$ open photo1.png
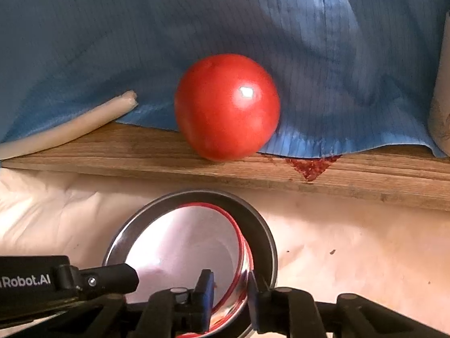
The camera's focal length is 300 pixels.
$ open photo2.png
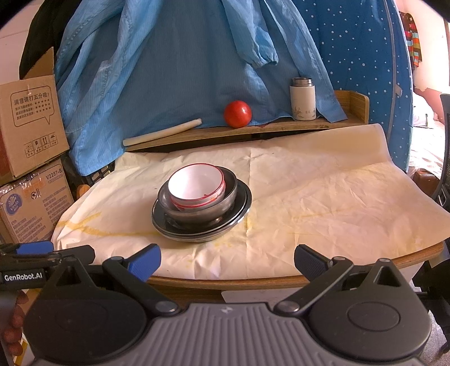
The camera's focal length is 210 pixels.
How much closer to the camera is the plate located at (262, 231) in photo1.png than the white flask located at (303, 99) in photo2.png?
270 millimetres
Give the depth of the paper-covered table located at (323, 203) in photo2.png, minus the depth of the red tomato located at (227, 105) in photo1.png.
161 millimetres
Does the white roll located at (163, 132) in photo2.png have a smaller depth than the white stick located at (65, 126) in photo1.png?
No
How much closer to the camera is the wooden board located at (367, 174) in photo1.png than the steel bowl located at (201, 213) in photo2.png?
105 millimetres
